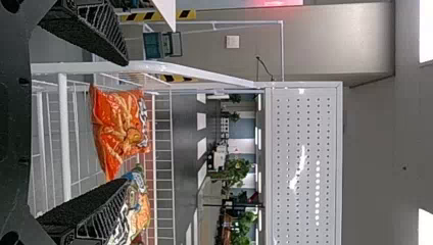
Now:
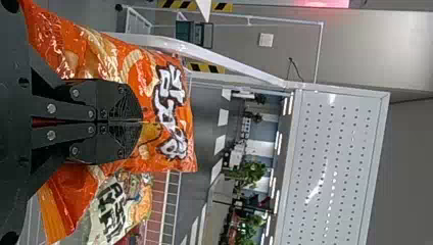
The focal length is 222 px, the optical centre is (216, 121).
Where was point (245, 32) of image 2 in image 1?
[212, 36]
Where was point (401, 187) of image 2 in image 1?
[372, 161]
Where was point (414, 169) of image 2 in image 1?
[380, 144]
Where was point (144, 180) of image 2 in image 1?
[140, 190]
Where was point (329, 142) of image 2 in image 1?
[299, 130]
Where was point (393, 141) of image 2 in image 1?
[360, 121]
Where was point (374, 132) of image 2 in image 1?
[335, 116]
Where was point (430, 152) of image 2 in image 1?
[390, 126]
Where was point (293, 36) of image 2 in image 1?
[257, 35]
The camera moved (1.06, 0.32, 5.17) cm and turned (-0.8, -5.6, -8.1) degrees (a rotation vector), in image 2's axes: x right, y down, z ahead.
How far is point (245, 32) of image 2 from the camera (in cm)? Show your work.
Same point in image 1: (212, 36)
Lens distortion: small
Without the rotation = (212, 36) rotated by (0.8, 5.6, 8.1) degrees = (246, 34)
Parallax in y = 34 - 32 = 2 px, too small to triangulate
Depth by eye ~ 212.0 cm
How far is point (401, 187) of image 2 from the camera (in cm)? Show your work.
Same point in image 1: (372, 161)
Lens distortion: small
Without the rotation = (372, 161) rotated by (0.8, 5.6, 8.1) degrees = (398, 186)
Parallax in x = 398 - 401 = -3 px, too small to triangulate
Depth by eye ~ 219.1 cm
